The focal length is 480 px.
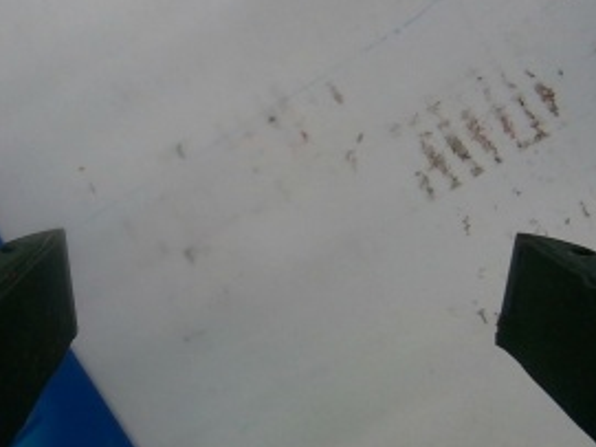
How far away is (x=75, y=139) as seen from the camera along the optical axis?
22.2cm

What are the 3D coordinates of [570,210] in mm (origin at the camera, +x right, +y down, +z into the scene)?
(125, -6, 238)

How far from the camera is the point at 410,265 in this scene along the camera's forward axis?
0.237m

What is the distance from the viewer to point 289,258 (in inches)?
9.20

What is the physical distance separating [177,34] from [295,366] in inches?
6.75

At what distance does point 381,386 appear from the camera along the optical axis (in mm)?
243

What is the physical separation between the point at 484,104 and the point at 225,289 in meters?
0.149

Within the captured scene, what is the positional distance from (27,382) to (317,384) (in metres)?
0.183

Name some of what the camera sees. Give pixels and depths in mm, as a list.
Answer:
- stained sheet (245, 175): 228 mm

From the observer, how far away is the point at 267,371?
9.43 inches

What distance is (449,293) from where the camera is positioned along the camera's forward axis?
24.0 centimetres

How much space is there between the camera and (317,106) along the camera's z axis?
0.227 metres

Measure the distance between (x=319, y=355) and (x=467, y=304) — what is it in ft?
0.245

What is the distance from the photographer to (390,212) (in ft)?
0.767

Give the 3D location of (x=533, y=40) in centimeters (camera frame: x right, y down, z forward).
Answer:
(10.5, -8.3, 22.9)
